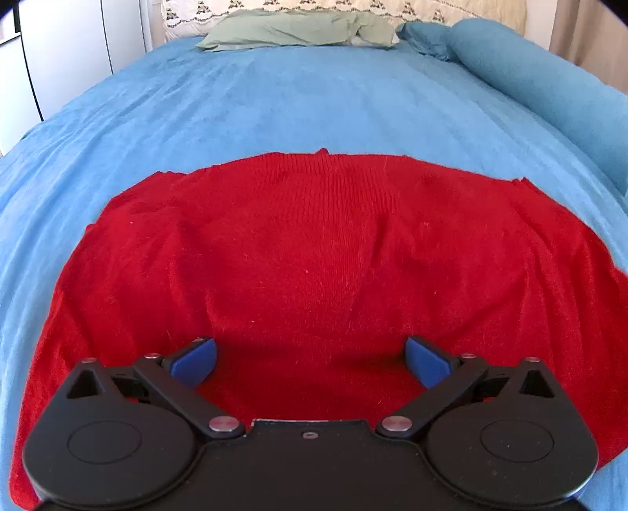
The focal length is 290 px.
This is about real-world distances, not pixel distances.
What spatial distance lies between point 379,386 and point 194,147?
27.1 cm

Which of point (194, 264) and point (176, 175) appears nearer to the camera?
point (194, 264)

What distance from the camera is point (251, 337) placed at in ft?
0.433

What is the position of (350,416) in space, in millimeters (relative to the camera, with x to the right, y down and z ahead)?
(18, 65, 120)

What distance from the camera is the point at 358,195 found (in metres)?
0.185

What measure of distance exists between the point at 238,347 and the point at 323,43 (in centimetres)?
92.3

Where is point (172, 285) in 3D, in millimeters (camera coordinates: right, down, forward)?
(-73, 7, 141)

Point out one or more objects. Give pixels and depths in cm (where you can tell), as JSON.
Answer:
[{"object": "blue bedspread", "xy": [298, 98], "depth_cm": 34.7}, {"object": "red knitted sweater", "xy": [314, 250], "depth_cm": 15.6}, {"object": "quilted cream headboard cover", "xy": [353, 6]}, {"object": "green pillow", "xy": [298, 29], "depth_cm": 67.2}, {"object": "rolled blue blanket", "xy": [541, 79]}]

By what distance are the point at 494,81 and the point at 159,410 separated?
907 mm

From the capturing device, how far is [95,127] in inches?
12.16

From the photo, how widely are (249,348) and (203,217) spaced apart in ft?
0.303

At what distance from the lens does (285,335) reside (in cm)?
13.3

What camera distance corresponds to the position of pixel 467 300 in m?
0.142

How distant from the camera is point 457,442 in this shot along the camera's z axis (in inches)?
1.97

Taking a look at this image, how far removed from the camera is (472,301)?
0.465 feet

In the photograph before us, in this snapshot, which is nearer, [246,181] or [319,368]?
[319,368]

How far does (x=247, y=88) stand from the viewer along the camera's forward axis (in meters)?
0.373

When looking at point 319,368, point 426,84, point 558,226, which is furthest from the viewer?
point 426,84
